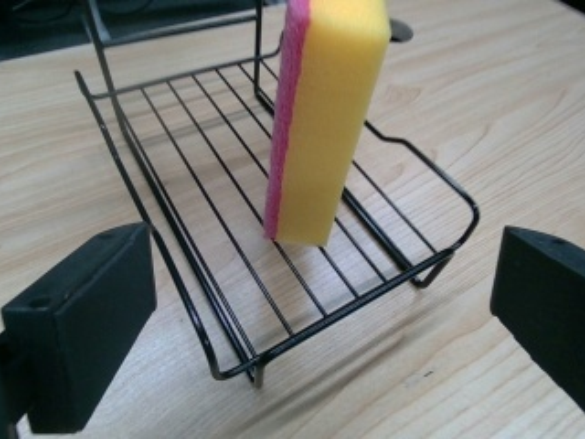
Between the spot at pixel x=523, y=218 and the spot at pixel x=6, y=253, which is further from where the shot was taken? The spot at pixel x=523, y=218.
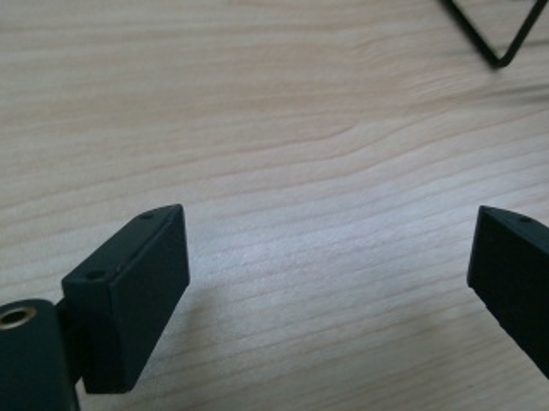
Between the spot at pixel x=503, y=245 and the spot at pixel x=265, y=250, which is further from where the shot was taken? The spot at pixel x=265, y=250.
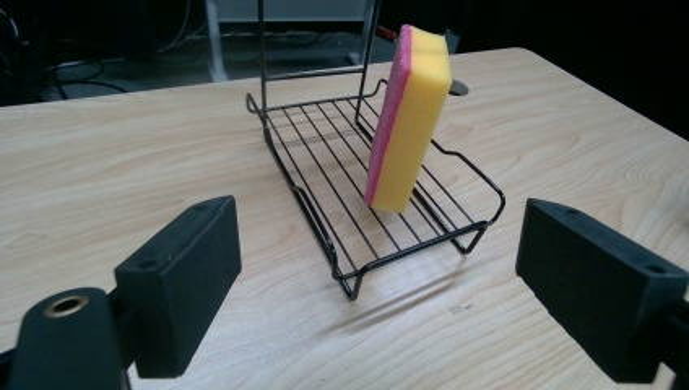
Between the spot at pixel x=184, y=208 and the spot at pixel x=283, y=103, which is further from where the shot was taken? The spot at pixel x=283, y=103.
